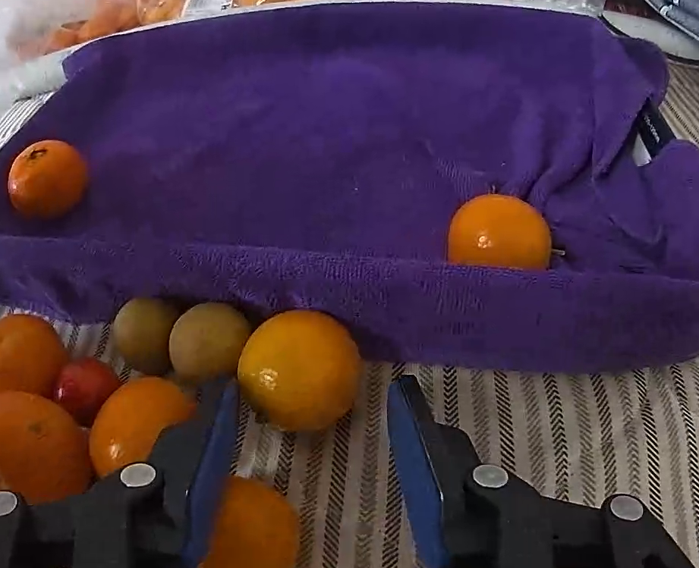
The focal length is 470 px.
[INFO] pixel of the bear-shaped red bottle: Not in frame
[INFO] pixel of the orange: x=499, y=232
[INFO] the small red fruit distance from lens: 12.7 cm
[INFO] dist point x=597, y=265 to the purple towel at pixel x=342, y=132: 12.9 cm
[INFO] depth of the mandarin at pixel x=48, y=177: 18.3 cm
